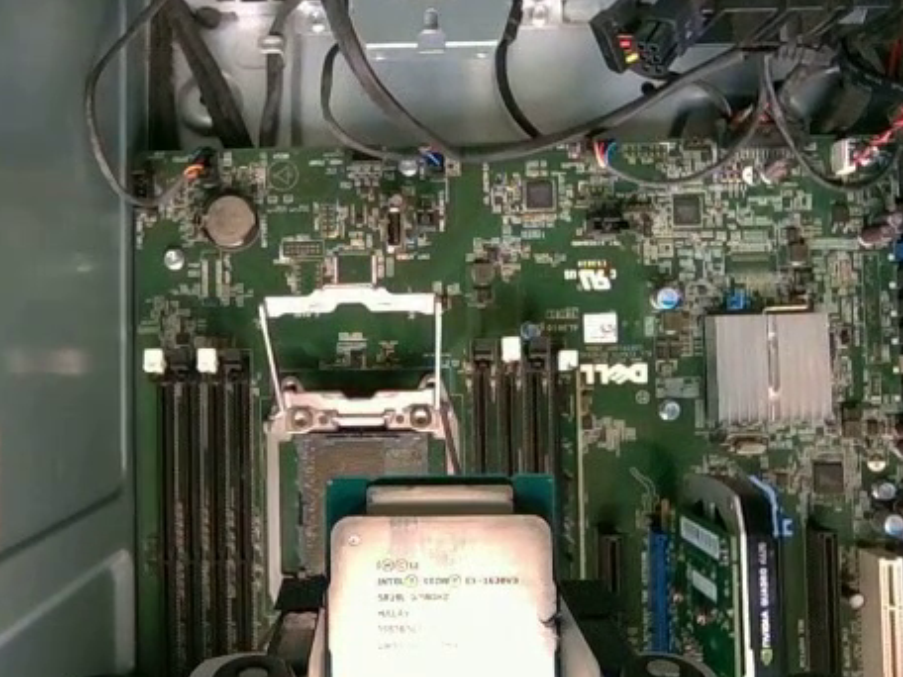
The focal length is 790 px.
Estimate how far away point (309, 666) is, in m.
0.12
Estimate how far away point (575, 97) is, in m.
0.33
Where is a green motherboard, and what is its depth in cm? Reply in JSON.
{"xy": [585, 337], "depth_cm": 30.8}
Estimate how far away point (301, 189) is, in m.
0.31
